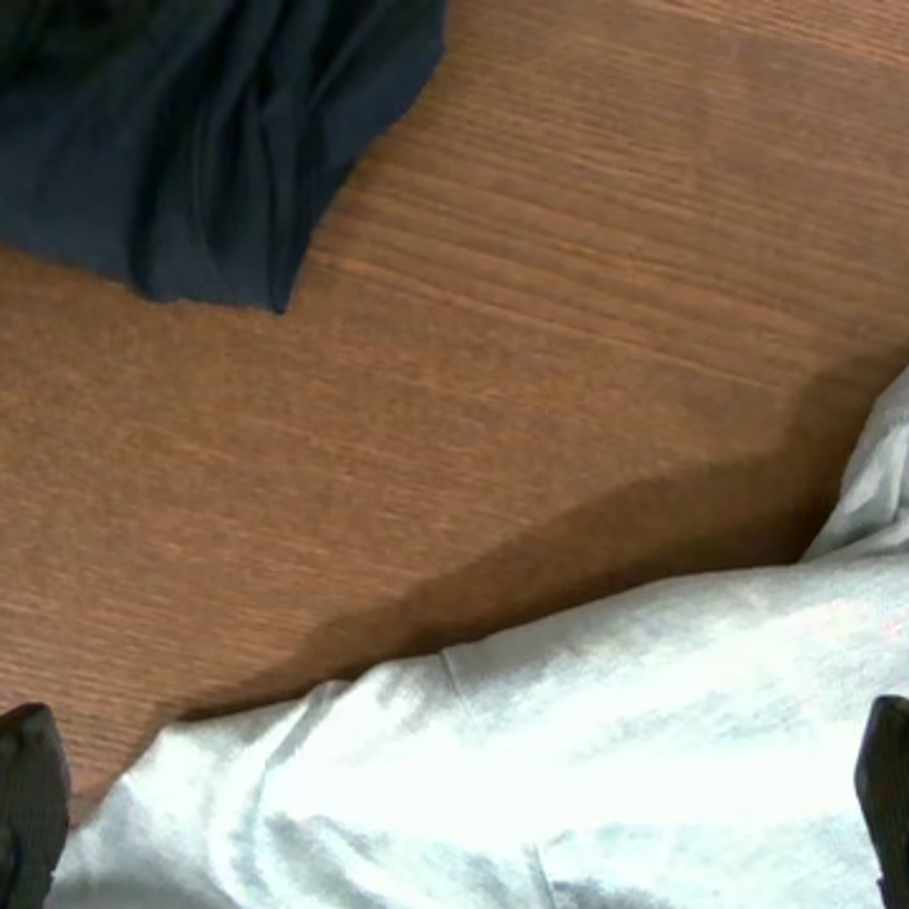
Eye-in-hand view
Lining my fingers up with the navy garment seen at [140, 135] takes a sideways move of 7.8 cm left.
From the viewpoint of this photo, the navy garment is 19.5 cm away.
